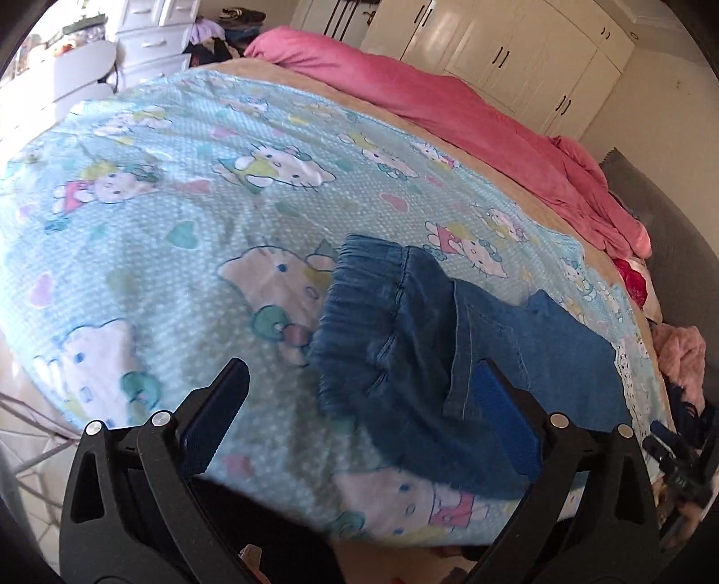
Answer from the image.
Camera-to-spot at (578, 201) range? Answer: About 0.806 m from the camera.
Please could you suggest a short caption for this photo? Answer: Denim garment on a cartoon-print bed
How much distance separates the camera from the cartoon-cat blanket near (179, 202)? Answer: 0.184 m, roughly.
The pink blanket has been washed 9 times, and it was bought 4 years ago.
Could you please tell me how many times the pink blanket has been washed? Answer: 9 times
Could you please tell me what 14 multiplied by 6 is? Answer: 84
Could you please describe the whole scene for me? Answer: A folded blue denim garment lies on a bed covered with a light blue sheet printed with white cartoon cats and hearts. A rumpled pink blanket stretches along the far side of the bed, with pale cupboards behind it and white drawers at the upper left. Two dark gripper-like jaws reach in from the bottom of the view.
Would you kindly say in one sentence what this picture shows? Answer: The picture shows a blue denim garment lying on a bed with a cartoon-cat sheet, seen from just behind a pair of dark grippers.
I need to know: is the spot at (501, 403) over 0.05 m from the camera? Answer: Yes.
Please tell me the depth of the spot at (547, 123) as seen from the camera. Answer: Estimated at 1.948 m.
